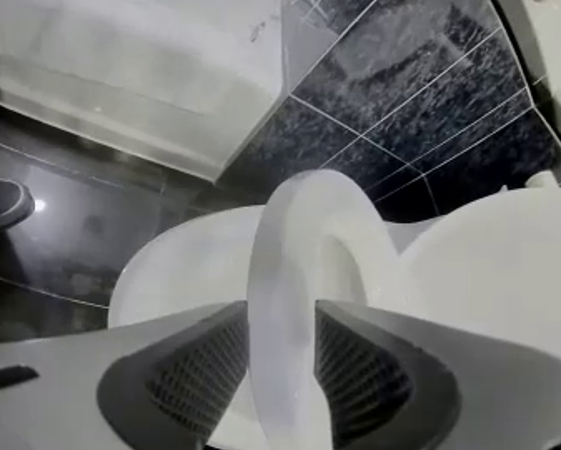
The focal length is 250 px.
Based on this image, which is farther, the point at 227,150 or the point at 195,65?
the point at 227,150

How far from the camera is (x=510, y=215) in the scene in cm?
37.4

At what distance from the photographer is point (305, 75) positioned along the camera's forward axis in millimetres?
433

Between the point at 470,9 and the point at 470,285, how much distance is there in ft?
1.668

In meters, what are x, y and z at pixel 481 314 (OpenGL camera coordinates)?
(0.360, -0.179, -0.388)

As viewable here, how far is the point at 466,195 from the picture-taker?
647 mm

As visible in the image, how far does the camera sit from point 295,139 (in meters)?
0.609

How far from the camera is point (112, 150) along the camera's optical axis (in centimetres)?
61.6

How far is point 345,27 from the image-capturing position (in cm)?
34.2

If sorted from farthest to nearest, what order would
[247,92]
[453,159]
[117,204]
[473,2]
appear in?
[453,159] > [117,204] > [247,92] > [473,2]

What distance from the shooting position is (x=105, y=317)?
529mm

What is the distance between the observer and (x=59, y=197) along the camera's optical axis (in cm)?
51.1

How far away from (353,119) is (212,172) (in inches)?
17.72

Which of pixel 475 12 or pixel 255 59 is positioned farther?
pixel 255 59

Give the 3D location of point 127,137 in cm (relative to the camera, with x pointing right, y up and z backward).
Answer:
(-42.4, 22.3, -59.7)

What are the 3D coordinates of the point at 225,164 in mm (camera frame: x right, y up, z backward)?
(-166, 178, -724)

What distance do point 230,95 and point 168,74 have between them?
0.144 meters

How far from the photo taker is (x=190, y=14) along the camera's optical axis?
43.3cm

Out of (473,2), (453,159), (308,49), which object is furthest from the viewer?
(453,159)

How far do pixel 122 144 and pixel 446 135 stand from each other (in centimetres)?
91.9

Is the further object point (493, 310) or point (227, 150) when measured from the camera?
point (227, 150)

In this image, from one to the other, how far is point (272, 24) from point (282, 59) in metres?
0.243
